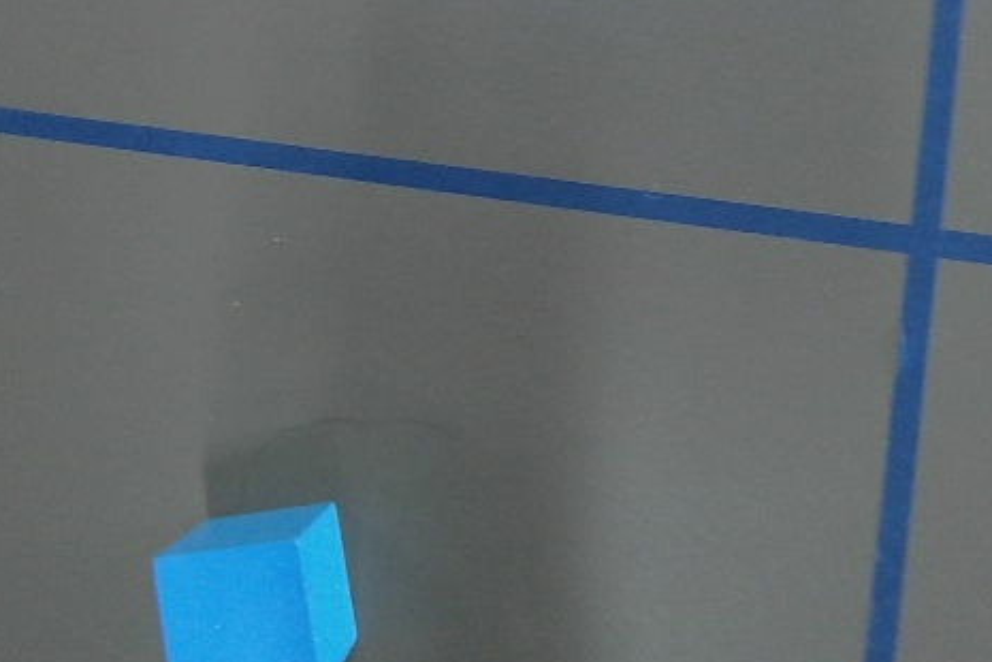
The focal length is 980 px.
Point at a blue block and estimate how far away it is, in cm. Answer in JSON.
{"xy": [254, 592], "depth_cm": 31.8}
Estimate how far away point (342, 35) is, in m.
0.377
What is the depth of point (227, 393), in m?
0.374
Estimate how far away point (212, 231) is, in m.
0.378
